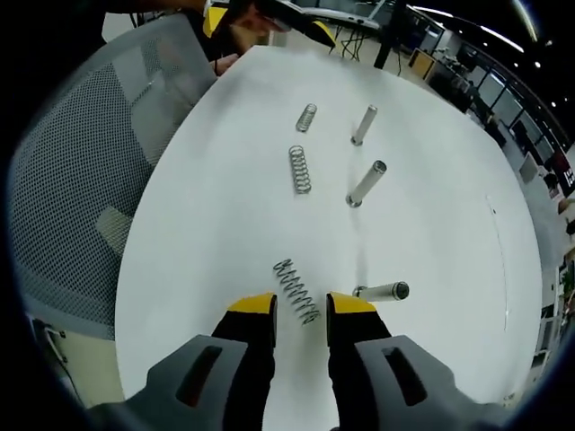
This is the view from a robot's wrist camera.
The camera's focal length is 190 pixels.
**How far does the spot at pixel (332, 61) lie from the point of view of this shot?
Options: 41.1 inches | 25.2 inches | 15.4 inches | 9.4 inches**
15.4 inches

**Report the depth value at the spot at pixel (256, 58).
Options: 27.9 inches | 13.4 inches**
13.4 inches

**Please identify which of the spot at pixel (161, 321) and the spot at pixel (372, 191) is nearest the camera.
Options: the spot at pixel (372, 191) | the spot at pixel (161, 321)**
the spot at pixel (161, 321)

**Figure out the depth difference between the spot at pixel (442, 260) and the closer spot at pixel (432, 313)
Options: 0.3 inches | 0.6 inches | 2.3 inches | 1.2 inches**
1.2 inches

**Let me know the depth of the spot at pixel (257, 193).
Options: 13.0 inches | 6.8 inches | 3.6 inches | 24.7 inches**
6.8 inches

